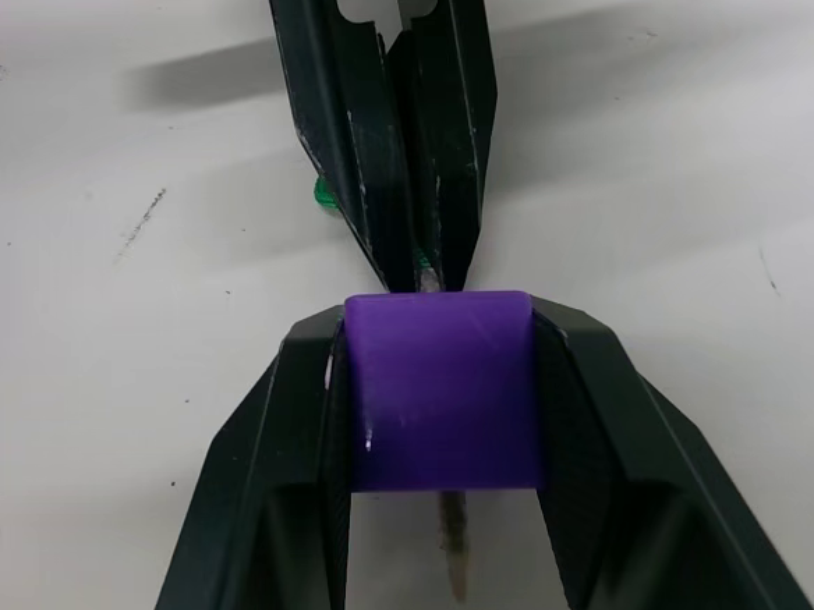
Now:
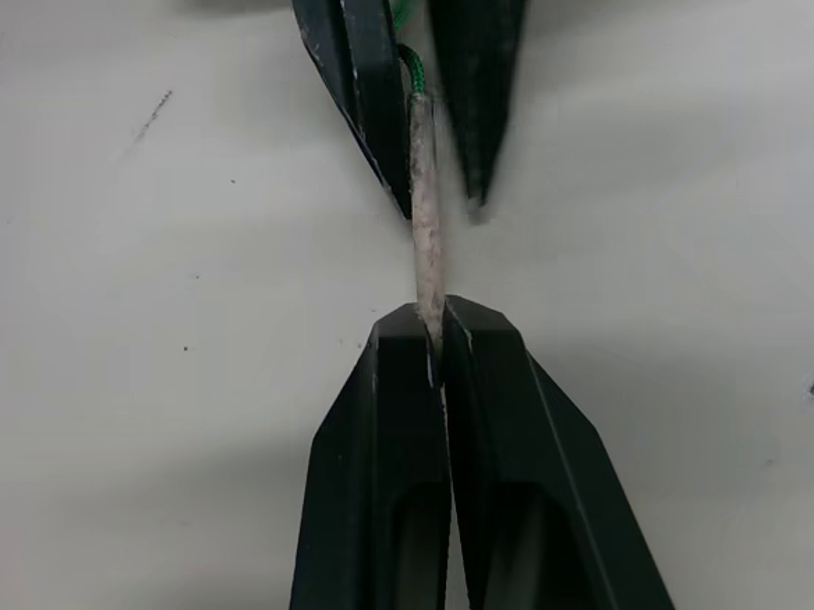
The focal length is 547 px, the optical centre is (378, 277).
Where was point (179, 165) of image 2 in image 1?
[171, 270]
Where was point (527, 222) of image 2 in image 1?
hidden
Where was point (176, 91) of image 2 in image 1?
[170, 187]
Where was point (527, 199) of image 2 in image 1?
hidden
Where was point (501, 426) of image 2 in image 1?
on the gripper
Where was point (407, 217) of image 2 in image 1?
moved
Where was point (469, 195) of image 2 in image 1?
moved
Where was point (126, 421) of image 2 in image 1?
[107, 564]
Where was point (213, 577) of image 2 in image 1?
out of view
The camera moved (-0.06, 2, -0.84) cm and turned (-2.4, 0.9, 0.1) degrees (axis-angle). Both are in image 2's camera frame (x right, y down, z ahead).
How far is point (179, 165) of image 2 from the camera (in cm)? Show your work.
In image 1: (171, 270)
Lens distortion: small
Corrected for the turn = (171, 270) rotated by (2.4, -0.9, -0.1) degrees = (161, 247)
Parallax in y = 247 - 165 = 82 px
Pixels from centre = 247 - 277 = -30 px
Depth = (focal length * move down - pixels from centre * move ahead) / parallax = (547 * 2 - (-30) * (-0.84)) / 82 = (1094 - 25.2) / 82 = 1068.8 / 82 = 13.0 cm
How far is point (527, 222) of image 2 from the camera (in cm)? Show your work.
In image 1: hidden, so can't triangulate
Depth: about 11.5 cm
